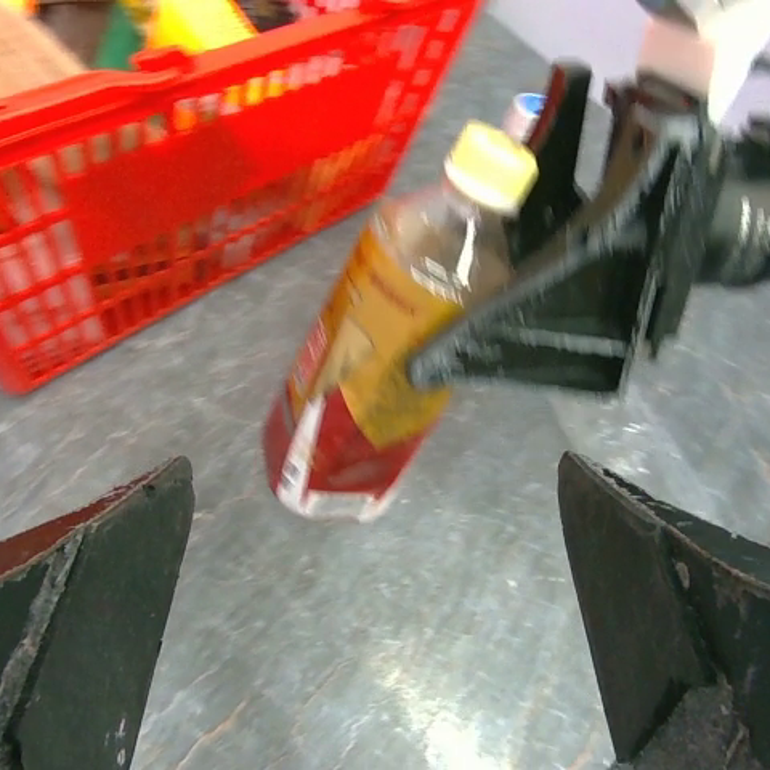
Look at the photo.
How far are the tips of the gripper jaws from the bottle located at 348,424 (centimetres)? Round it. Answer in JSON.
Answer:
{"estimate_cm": 11}
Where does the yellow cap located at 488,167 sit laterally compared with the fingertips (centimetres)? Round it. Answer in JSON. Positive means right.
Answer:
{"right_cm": 4}
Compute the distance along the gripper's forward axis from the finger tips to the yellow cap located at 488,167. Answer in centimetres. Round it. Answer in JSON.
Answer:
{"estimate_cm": 12}
